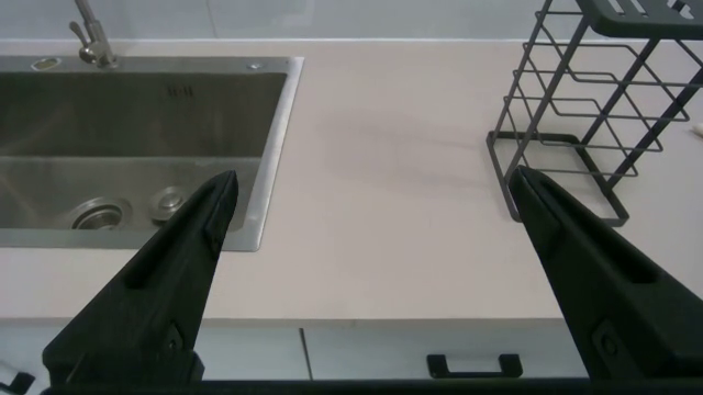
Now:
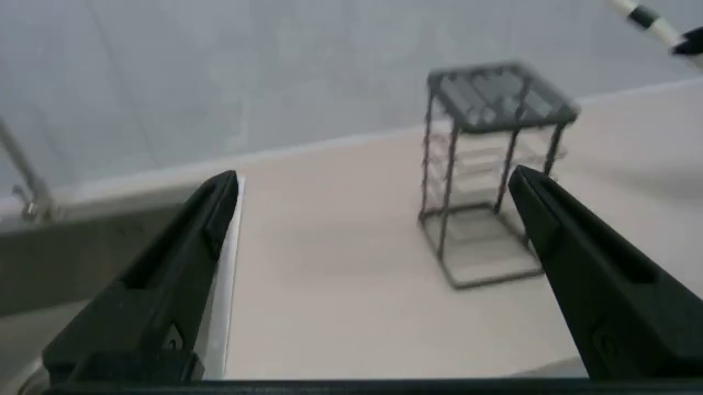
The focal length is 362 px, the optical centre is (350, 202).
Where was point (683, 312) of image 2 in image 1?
on the gripper
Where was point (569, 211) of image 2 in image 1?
on the gripper
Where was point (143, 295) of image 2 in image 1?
on the gripper
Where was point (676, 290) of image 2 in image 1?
on the gripper
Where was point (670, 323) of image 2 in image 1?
on the gripper
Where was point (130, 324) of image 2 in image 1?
on the gripper
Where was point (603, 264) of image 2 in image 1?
on the gripper
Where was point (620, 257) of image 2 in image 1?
on the gripper
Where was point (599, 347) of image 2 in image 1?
on the gripper
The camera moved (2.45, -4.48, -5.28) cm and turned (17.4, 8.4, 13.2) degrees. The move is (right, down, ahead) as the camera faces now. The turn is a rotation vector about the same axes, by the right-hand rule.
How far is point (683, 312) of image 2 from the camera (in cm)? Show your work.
Match in image 1: it moves with the camera, so can't triangulate
Depth by eye ≈ 7.1 cm
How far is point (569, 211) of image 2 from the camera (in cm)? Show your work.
Match in image 1: it moves with the camera, so can't triangulate
Depth by eye ≈ 10.3 cm
